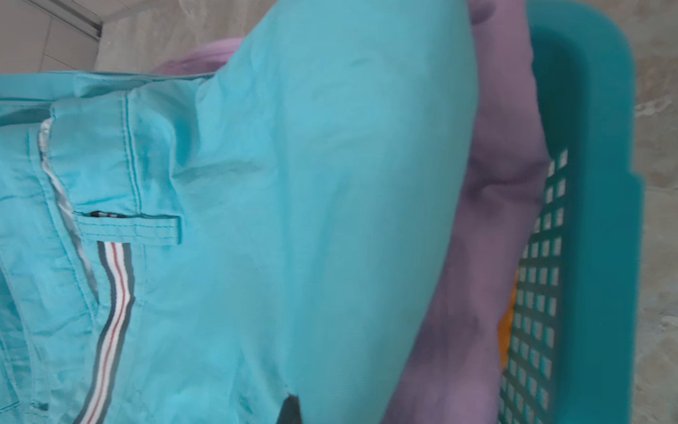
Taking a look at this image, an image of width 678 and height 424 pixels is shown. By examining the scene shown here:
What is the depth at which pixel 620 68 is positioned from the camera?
0.12 meters

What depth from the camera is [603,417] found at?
10.9cm

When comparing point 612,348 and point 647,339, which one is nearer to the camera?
point 612,348

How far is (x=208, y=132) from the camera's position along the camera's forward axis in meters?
0.15

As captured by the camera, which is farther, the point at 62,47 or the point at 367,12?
the point at 62,47

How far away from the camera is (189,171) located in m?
0.15

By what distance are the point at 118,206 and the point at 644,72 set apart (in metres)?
0.30

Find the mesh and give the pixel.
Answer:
[587, 159]

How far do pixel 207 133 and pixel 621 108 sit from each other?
6.11 inches

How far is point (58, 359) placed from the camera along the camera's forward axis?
194mm

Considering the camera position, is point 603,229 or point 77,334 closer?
point 603,229

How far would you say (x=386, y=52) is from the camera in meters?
0.08

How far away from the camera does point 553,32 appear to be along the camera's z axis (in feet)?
0.42

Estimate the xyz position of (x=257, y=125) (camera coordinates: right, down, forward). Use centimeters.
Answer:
(-3.2, -3.2, 13.1)

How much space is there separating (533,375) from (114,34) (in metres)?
0.68

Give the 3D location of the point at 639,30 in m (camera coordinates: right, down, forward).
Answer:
(0.176, -0.100, 0.210)

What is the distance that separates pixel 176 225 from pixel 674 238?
10.15 inches

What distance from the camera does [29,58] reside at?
52.3cm
